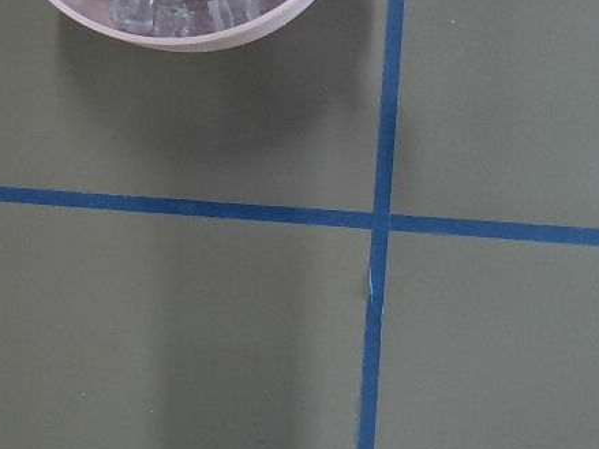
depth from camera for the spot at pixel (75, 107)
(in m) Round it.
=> Approximately 0.41 m.
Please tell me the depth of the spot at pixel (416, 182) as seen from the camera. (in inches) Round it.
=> Approximately 15 in.
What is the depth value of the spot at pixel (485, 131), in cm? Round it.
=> Approximately 39 cm.
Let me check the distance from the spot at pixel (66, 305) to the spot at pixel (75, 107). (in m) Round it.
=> Approximately 0.13 m.
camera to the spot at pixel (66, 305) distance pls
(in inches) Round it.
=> Approximately 16 in.
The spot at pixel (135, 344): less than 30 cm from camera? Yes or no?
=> No.
